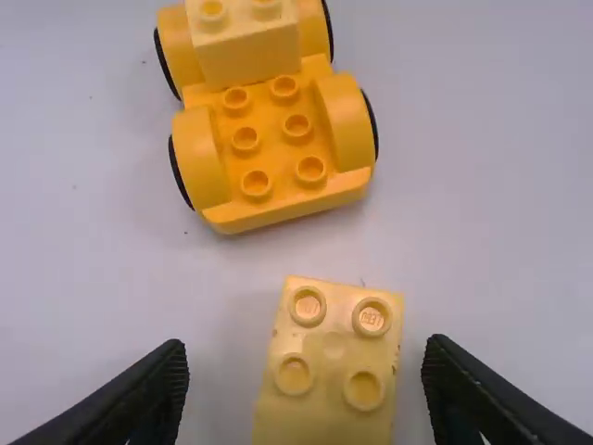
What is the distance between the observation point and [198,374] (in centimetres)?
10.6

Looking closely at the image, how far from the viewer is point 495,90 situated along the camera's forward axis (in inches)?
5.53

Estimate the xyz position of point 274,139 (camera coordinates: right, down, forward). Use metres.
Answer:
(-0.009, -0.026, 0.109)

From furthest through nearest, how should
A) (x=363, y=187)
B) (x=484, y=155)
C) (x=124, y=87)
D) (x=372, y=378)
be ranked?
1. (x=124, y=87)
2. (x=484, y=155)
3. (x=363, y=187)
4. (x=372, y=378)

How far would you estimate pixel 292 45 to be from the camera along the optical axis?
0.110 m

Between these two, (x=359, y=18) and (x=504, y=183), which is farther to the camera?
(x=359, y=18)

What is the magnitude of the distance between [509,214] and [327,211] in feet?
0.200

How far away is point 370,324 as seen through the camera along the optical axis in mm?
91

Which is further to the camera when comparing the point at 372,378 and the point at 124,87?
the point at 124,87

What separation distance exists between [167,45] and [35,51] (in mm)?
92

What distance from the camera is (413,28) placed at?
15.5cm

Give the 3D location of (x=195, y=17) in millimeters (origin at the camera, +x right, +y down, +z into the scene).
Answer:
(-32, -62, 106)

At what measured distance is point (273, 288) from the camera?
0.115 meters

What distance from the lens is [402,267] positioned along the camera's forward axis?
11.5cm

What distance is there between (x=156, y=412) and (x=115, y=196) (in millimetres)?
81

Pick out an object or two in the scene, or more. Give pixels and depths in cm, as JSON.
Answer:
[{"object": "yellow block", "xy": [335, 348], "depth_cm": 8.9}]

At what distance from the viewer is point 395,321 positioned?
0.298 ft

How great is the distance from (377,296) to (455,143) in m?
0.072
